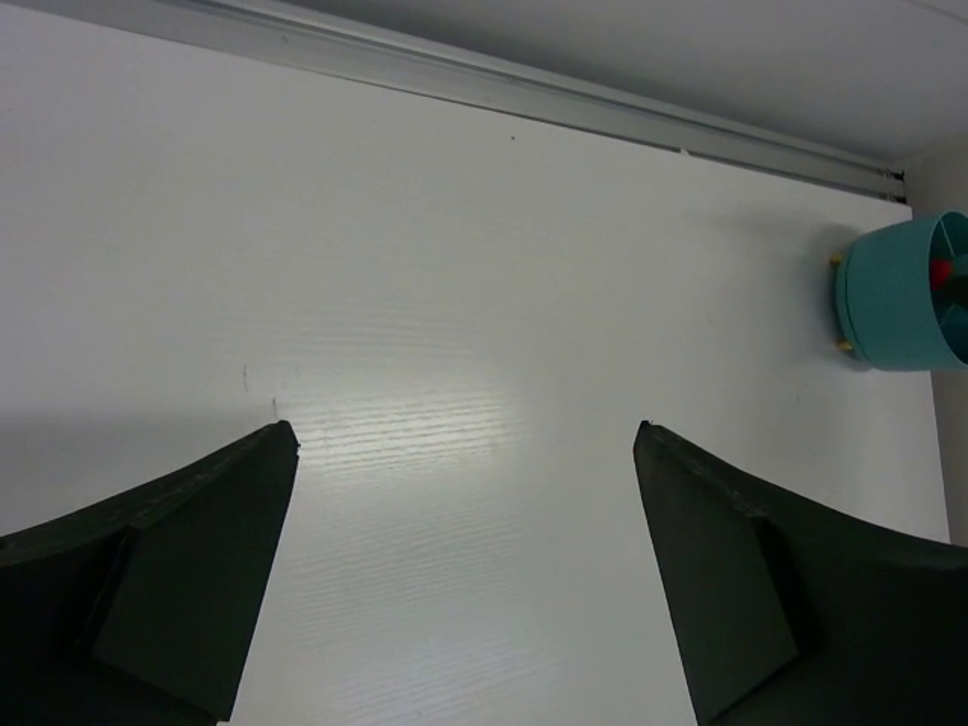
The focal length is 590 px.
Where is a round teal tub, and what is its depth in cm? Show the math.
Location: (896, 328)
Edges: (901, 223), (901, 369)
Apparent size = 369 − 223 = 146 px
Real size ≈ 13.8 cm
Depth = focal length × real size ÷ apparent size = 590 × 13.8 ÷ 146 = 55.8 cm
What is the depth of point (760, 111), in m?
0.563
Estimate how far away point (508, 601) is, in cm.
37.4
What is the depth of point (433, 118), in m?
0.376
